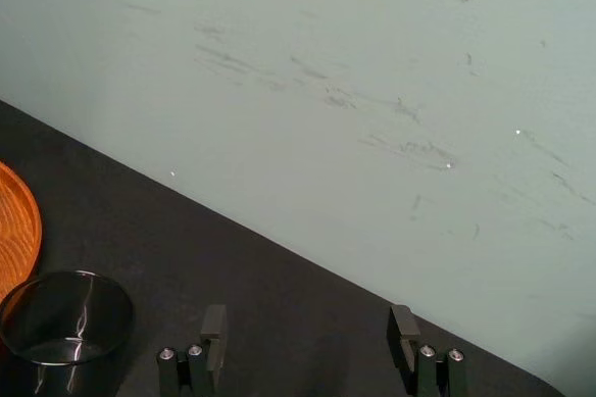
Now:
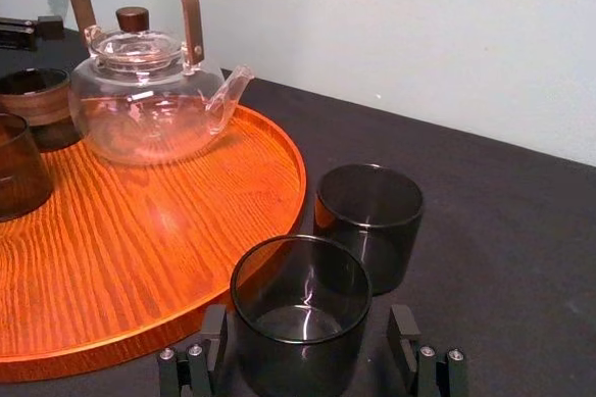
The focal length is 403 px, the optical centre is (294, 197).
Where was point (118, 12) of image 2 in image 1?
out of view
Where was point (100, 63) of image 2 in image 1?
out of view
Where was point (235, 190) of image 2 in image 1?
out of view
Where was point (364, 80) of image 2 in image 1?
[161, 155]
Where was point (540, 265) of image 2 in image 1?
[262, 392]
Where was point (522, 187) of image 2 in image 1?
[278, 297]
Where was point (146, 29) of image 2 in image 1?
out of view
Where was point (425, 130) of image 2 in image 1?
[208, 220]
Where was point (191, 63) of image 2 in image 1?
out of view
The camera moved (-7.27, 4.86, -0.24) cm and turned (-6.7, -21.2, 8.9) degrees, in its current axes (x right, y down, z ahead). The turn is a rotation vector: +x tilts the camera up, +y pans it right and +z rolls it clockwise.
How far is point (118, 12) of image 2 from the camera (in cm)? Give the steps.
In image 1: out of view, so can't triangulate
Estimated depth ≈ 33.6 cm
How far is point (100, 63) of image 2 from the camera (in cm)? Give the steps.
In image 1: out of view, so can't triangulate
Estimated depth ≈ 34.8 cm
